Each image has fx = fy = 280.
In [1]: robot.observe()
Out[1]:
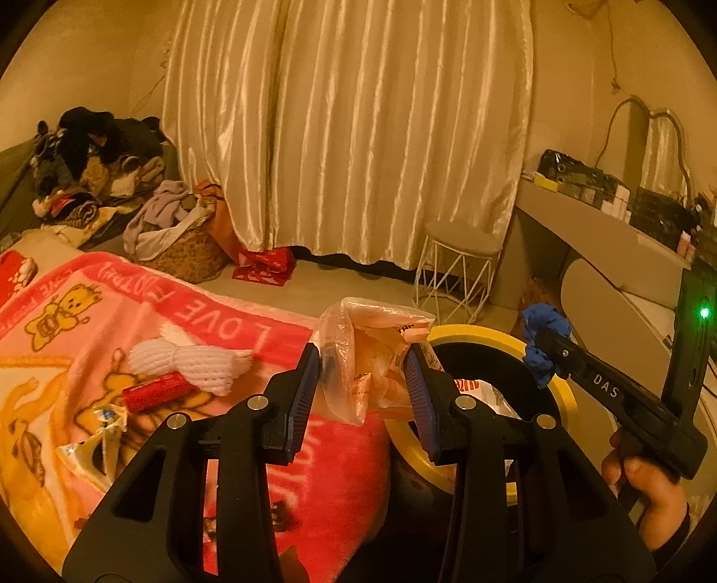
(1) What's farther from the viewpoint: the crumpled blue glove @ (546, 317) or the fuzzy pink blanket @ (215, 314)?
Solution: The fuzzy pink blanket.
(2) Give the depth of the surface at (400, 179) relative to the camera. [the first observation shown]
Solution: 1280 mm.
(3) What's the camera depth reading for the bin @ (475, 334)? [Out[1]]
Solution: 388 mm.
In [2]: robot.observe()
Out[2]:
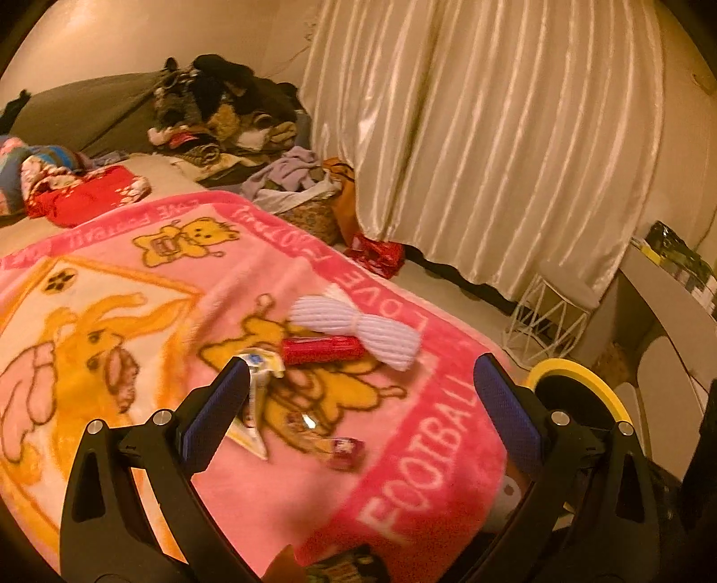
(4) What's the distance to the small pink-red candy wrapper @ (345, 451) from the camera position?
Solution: 189 mm.
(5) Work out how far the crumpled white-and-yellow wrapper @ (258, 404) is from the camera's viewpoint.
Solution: 226 mm.
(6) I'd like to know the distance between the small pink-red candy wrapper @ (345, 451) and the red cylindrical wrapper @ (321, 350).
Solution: 116 mm.
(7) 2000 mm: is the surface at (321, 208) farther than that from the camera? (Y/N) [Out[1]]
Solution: N.
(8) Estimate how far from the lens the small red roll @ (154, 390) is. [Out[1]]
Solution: 218 mm.
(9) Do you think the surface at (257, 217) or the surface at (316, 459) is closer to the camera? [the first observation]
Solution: The surface at (316, 459).
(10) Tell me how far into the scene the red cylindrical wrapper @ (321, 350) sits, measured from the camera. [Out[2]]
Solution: 282 mm.
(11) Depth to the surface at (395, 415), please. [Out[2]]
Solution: 262 mm.
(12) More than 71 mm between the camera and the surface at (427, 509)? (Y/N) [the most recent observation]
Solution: Y.
